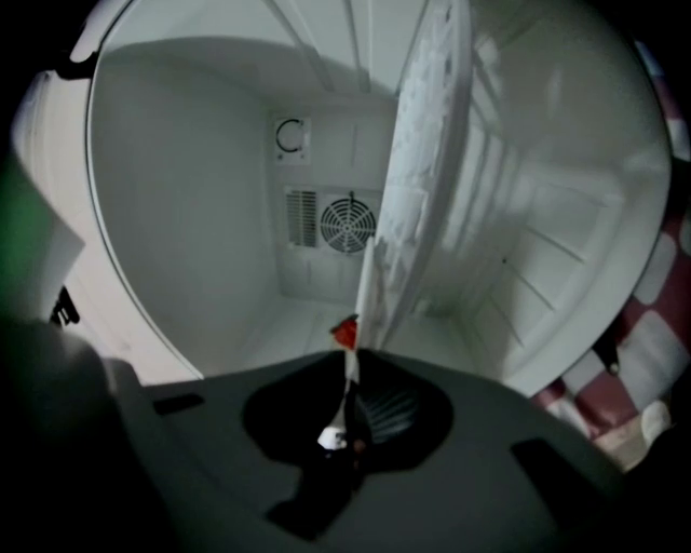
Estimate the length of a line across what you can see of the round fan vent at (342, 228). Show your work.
Actual size: about 8.1 cm
Edge pixels: (327, 244), (366, 205)
Size in pixels = sqrt((366 - 327)^2 + (244 - 205)^2) = 55 px
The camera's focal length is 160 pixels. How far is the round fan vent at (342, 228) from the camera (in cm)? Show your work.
Depth = focal length * actual size / size in pixels = 160 * 8.1 / 55 = 23.6 cm
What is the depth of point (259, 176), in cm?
18.8
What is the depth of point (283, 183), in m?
0.20
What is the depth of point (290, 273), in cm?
29.0
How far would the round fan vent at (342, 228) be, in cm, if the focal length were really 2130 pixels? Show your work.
Depth = focal length * actual size / size in pixels = 2130 * 8.1 / 55 = 313.7 cm
